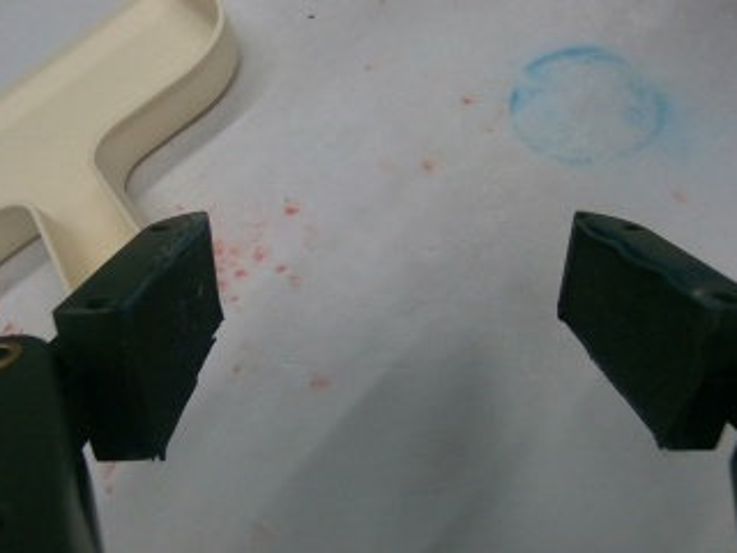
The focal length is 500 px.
Q: Identify the one closer to the camera: the spot at pixel (1, 427) or the spot at pixel (576, 482).
A: The spot at pixel (1, 427).
Q: Identify the one closer to the camera: the spot at pixel (233, 312) or the spot at pixel (249, 148).
A: The spot at pixel (233, 312).
Q: What's the z-distance of the spot at pixel (537, 342) from the camera?
A: 127 mm.
Q: Could you estimate how far the spot at pixel (459, 482) is from the camera?
A: 116 mm.
Q: How far do you reckon the spot at pixel (233, 312) is from the spot at pixel (183, 531)?
A: 59 mm.
